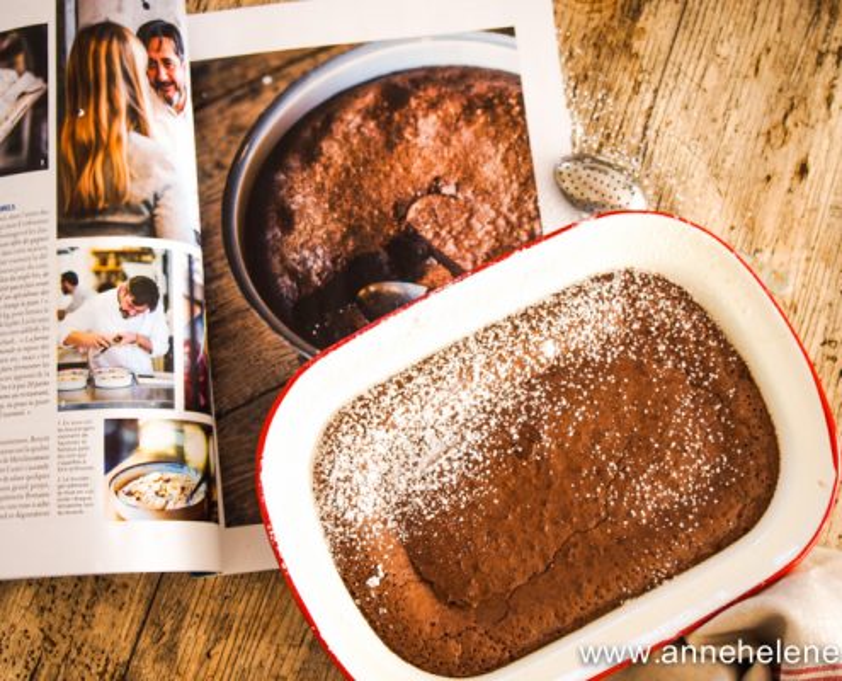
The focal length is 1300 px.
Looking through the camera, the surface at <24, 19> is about 74 centimetres away.
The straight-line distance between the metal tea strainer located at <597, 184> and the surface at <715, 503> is 19 centimetres.
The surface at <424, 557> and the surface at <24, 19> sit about 38 centimetres from each other.
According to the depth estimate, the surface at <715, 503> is 67 centimetres from the camera.
